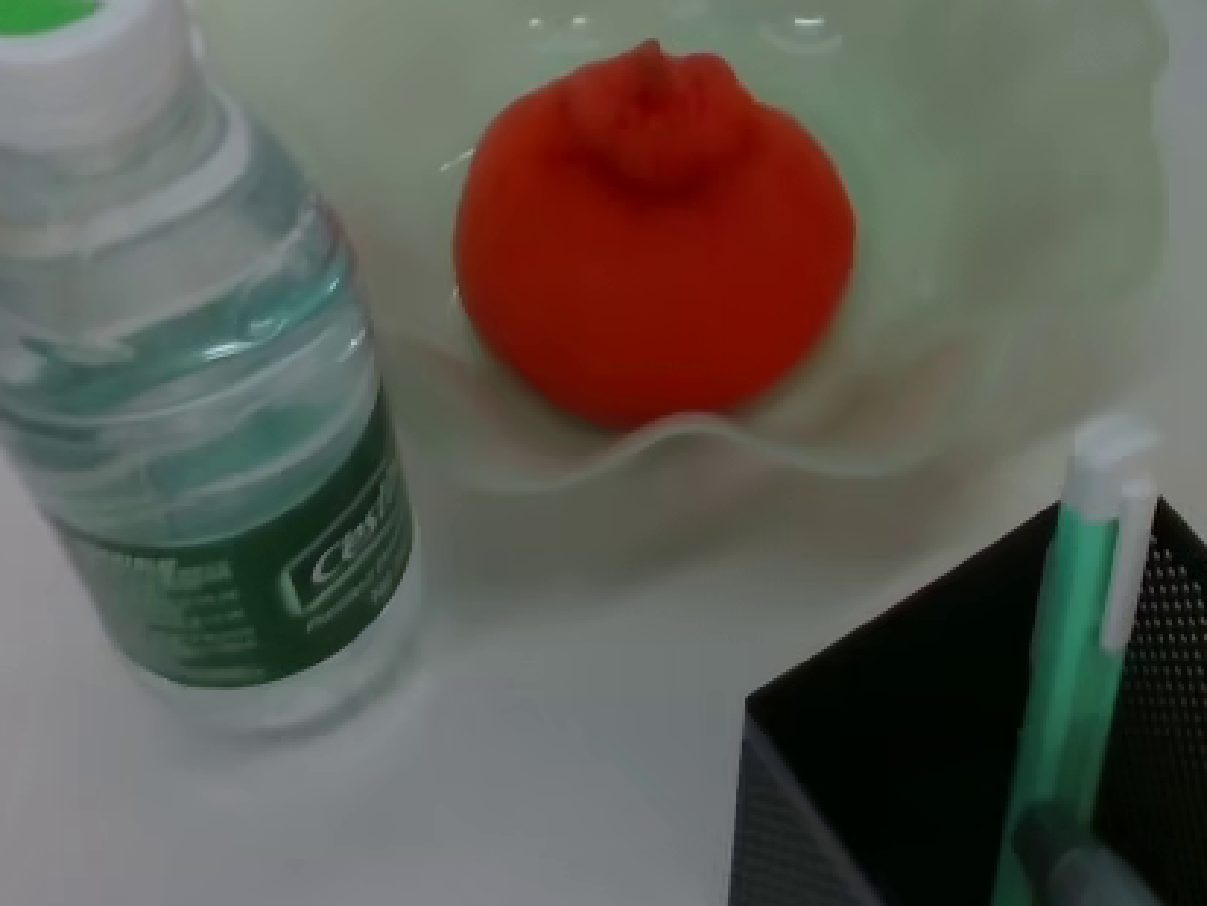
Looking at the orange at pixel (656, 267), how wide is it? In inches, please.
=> Looks like 3.3in.
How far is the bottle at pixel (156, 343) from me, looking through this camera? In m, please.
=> It's about 0.255m away.
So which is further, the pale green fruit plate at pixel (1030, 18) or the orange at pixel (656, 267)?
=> The pale green fruit plate sits farther back.
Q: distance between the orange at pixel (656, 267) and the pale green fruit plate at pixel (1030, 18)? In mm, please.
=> My estimate is 125mm.
